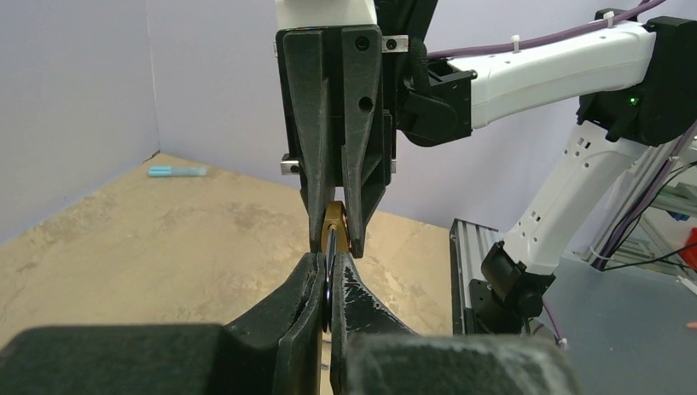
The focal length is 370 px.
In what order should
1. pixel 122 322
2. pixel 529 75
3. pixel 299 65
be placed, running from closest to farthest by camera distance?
pixel 299 65 < pixel 529 75 < pixel 122 322

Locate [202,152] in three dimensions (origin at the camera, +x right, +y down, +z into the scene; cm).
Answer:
(-35.1, -10.9, 88.1)

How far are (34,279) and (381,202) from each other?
625 mm

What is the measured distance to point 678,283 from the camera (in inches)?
30.25

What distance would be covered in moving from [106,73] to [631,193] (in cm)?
102.9

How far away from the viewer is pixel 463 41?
65.8 cm

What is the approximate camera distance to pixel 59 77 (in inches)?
23.56

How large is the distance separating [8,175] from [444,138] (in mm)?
648

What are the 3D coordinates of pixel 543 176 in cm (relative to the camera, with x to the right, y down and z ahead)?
(40.1, -4.4, 74.8)

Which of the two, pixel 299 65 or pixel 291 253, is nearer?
pixel 299 65

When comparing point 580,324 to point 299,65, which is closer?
point 299,65

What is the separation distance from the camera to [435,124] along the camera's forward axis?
30.5cm

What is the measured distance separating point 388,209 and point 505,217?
0.852 feet

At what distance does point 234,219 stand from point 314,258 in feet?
2.021

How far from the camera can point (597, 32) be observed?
33.6cm

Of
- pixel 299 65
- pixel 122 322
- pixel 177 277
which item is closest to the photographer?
pixel 299 65

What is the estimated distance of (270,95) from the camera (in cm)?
78.2

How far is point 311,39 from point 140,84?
2.437 ft

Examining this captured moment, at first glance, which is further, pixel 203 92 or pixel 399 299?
pixel 203 92

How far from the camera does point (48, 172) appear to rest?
61.6 cm

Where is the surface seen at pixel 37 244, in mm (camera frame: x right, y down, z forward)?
(-491, 74, 572)

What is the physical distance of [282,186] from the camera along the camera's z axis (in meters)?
0.848

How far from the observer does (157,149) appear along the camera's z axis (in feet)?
2.936
